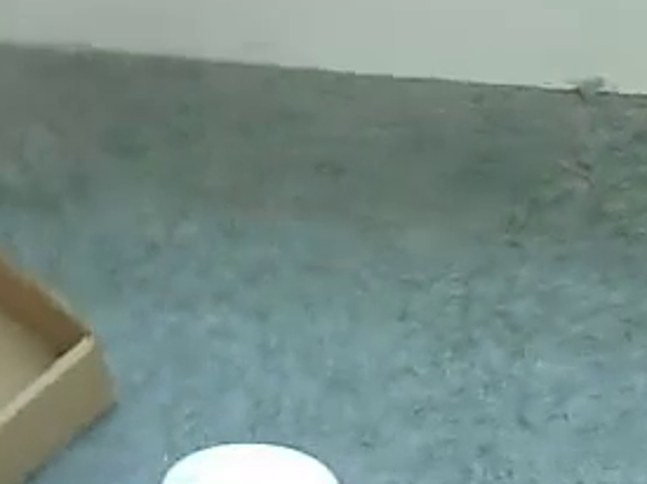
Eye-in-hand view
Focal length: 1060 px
nearer the camera, the point at column 194, row 81 or the point at column 485, row 306 = The point at column 485, row 306.
the point at column 427, row 189 camera depth = 50.7 cm.
camera range to the point at column 95, row 219 = 50.9 cm.
the point at column 582, row 69 z-depth = 51.8 cm.
the point at column 12, row 320 distance from lens = 46.9 cm.
the point at column 335, row 224 camera distance = 49.7 cm.
distance from the point at column 95, row 219 to the point at column 427, row 189 = 15.9 cm.
range the point at column 12, row 320 to the point at column 582, row 69 = 29.0 cm.
